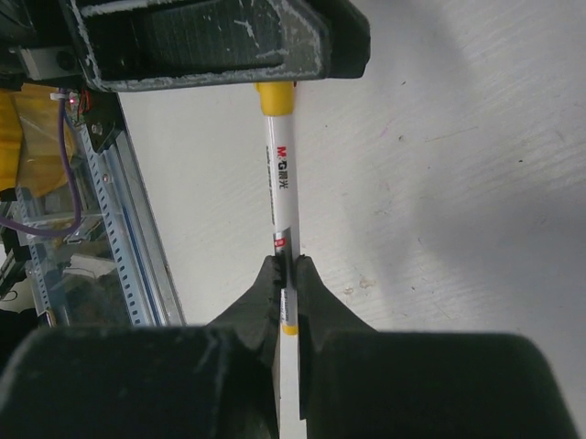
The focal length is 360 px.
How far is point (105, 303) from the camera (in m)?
0.474
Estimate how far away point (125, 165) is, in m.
0.377
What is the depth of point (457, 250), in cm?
16.7
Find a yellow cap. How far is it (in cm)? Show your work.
Pixel: (277, 95)
Edge pixels: (261, 99), (294, 99)
Span in pixels = 294 - 261 = 33 px
Real span: about 1.0 cm
Depth = focal length * real span / span in pixels = 360 * 1.0 / 33 = 10.9 cm
